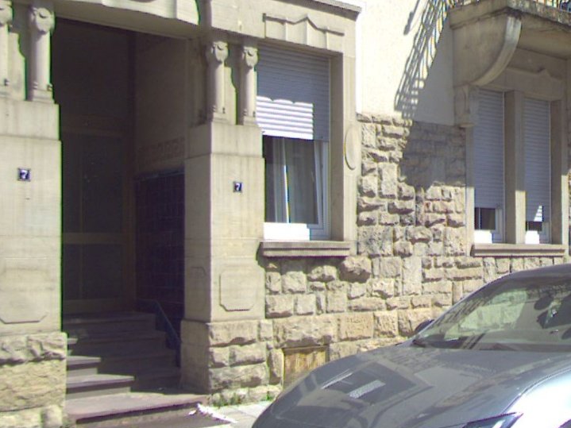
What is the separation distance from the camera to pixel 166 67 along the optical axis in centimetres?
905

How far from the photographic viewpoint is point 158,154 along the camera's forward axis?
9209mm

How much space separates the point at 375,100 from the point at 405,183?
1.00 metres

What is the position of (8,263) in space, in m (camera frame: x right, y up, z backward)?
(-2.25, -0.40, -7.00)

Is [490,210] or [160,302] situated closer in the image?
[160,302]

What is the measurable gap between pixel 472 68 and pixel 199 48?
332 cm

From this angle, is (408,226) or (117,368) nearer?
(117,368)

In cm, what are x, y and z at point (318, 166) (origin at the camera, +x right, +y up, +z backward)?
(40, 53, -917)

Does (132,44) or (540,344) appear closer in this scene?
(540,344)

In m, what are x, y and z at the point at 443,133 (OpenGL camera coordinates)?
(1.96, 0.98, -9.66)

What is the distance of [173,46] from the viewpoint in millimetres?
8934

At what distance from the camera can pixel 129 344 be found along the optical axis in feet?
28.6

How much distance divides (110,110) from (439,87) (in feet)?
12.8

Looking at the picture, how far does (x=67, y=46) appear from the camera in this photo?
943 cm

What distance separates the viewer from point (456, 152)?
977cm

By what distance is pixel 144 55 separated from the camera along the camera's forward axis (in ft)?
31.5

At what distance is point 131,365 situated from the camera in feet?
27.7

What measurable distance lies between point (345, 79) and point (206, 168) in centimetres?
193

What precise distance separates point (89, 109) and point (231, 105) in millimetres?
2010

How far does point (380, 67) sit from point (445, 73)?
1019mm

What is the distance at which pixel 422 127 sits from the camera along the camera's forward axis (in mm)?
9463

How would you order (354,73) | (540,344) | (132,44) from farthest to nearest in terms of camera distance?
(132,44)
(354,73)
(540,344)

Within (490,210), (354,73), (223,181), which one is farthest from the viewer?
(490,210)
